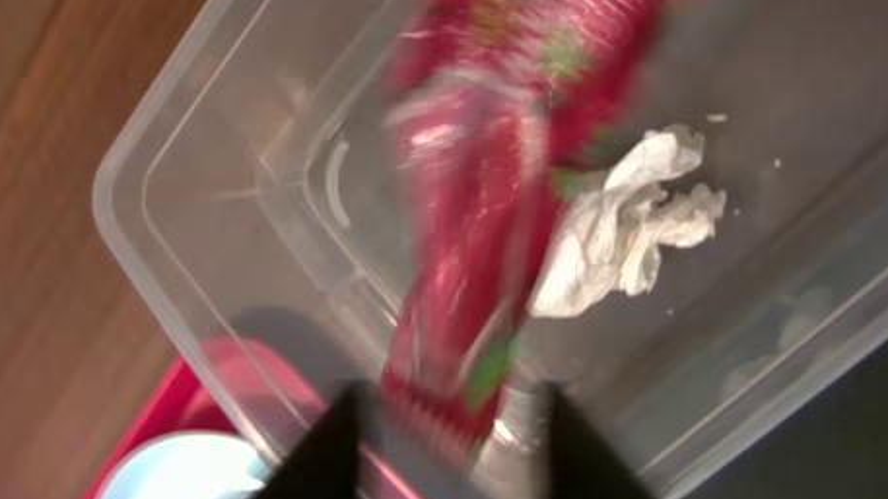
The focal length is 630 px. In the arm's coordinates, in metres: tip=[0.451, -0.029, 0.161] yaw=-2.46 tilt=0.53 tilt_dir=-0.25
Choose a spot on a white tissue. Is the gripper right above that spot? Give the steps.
White tissue: pixel (624, 218)
Where the gripper would land: (581, 274)
Gap right in the picture ≈ 0.014 m
Gap up in the picture ≈ 0.019 m
Picture right, in the arm's axes = (cos(yaw), sin(yaw)) = (cos(-2.46), sin(-2.46)) = (-0.777, -0.630)
Picture up, in the arm's axes = (-sin(yaw), cos(yaw)) = (0.630, -0.777)
Move = gap right * picture right + gap up * picture up = 0.014 * (-0.777, -0.630) + 0.019 * (0.630, -0.777) = (0.001, -0.024) m
Target = tip + move = (0.451, -0.029) + (0.001, -0.024) = (0.452, -0.053) m
Distance to move = sqrt(0.001^2 + (-0.024)^2) = 0.024 m
Lined up (within 0.02 m)? 0.024 >= 0.02, so no
